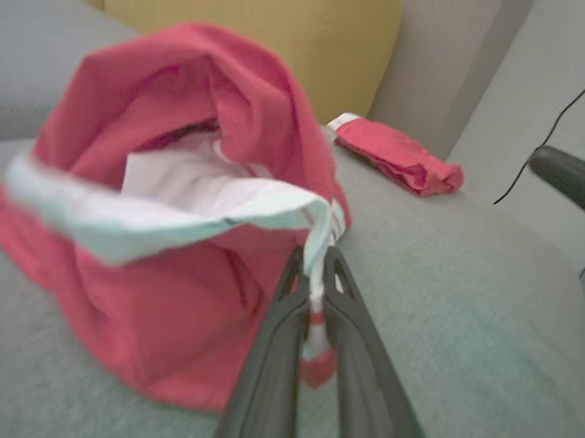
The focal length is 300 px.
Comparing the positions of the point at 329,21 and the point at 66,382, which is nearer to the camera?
the point at 66,382

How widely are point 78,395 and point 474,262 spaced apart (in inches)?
12.46

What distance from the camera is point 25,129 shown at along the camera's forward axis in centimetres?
40.1

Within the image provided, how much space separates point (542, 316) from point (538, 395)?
10.1cm

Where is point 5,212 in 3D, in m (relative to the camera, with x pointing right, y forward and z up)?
(-0.157, 0.167, 0.004)

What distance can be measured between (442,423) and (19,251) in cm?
23.0

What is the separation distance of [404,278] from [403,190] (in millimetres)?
178

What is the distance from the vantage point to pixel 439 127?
74.9 cm

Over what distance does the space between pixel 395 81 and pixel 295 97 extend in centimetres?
77.6

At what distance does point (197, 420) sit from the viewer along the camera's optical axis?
11.4 centimetres

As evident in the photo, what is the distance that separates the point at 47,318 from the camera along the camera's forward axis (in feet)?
0.421

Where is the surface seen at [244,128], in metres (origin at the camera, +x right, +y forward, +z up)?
(-0.018, 0.117, 0.035)

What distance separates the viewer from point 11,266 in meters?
0.145

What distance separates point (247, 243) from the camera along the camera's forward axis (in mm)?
126

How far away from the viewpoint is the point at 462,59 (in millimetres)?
670

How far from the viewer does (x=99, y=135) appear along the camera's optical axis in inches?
5.00

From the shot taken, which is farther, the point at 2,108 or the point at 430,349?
the point at 2,108

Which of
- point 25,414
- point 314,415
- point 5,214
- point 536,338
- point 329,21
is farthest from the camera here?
point 329,21

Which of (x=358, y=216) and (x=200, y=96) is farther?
(x=358, y=216)

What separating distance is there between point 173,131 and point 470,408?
0.211m

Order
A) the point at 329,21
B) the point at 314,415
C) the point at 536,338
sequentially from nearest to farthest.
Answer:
1. the point at 314,415
2. the point at 536,338
3. the point at 329,21

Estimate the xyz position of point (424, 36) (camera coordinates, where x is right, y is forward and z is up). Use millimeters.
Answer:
(320, 708, 446)

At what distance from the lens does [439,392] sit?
157 mm
